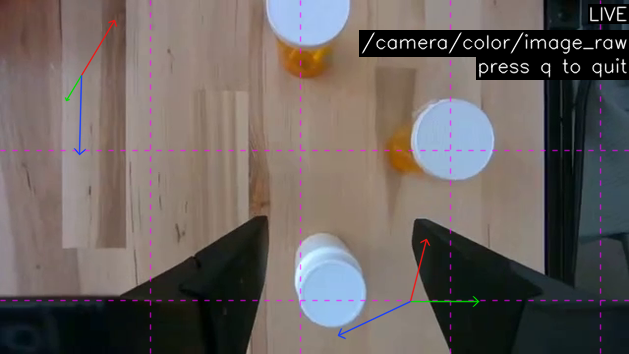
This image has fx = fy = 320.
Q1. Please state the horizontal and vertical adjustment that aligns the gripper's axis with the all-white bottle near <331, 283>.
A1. left: 0.3cm; down: 5.2cm

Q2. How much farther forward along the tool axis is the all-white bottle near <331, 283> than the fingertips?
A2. 4.1cm

